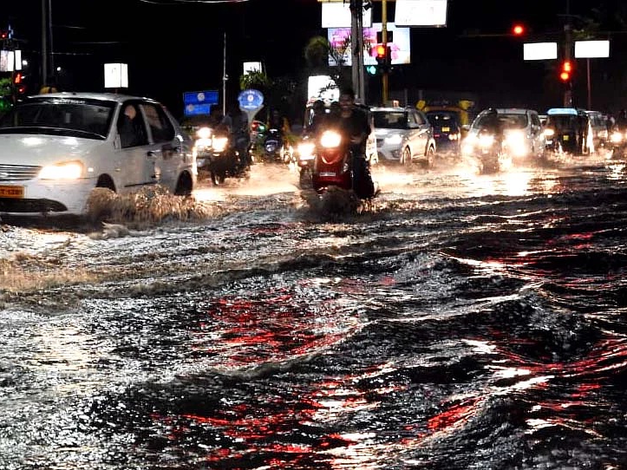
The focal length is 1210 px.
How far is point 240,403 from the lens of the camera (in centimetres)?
564

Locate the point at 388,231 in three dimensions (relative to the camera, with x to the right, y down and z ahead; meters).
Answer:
(0.81, -0.04, 13.22)

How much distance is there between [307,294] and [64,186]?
15.4 ft

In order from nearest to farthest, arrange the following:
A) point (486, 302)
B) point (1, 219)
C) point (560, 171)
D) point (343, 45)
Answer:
point (486, 302)
point (1, 219)
point (560, 171)
point (343, 45)

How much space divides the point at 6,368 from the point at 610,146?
4086cm

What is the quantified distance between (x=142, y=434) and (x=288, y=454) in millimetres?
660

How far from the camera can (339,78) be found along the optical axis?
44.4 meters

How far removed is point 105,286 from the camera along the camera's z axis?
29.8 feet

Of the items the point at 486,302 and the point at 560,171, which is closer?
the point at 486,302

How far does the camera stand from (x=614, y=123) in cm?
4844

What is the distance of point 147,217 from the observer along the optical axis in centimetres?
1362

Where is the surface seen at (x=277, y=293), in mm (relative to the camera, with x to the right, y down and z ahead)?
(-262, 430, 8926)

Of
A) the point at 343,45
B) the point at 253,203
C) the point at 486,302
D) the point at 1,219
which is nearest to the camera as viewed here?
the point at 486,302

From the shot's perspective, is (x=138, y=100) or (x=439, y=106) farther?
(x=439, y=106)

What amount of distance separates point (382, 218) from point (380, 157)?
41.2 ft

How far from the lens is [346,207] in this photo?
14955mm

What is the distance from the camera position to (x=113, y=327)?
7511 millimetres

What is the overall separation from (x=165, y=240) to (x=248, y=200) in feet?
19.7

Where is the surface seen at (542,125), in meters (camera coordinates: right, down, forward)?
(6.21, -2.98, 33.05)

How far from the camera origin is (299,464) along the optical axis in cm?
466

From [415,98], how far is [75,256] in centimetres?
5939

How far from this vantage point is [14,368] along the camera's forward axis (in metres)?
6.22

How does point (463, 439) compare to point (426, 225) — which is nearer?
point (463, 439)
